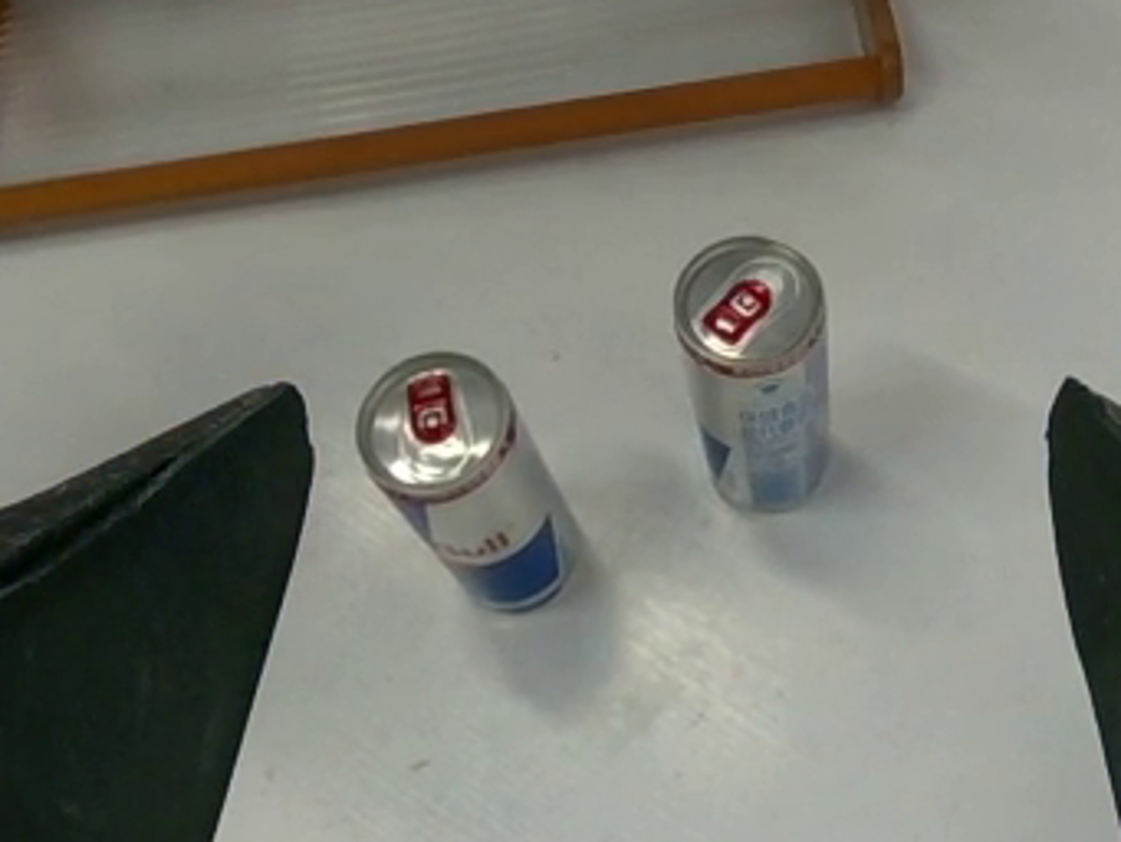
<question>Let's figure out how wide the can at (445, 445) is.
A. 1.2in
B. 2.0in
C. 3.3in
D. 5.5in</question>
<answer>B</answer>
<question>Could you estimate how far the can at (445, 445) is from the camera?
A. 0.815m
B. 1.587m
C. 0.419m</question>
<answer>C</answer>
